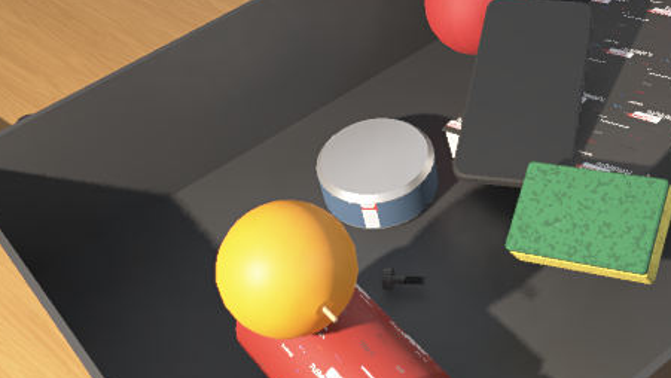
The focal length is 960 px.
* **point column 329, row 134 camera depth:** 761 millimetres
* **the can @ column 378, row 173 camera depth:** 673 millimetres
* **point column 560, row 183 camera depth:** 555 millimetres
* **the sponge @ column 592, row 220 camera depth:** 535 millimetres
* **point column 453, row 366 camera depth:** 593 millimetres
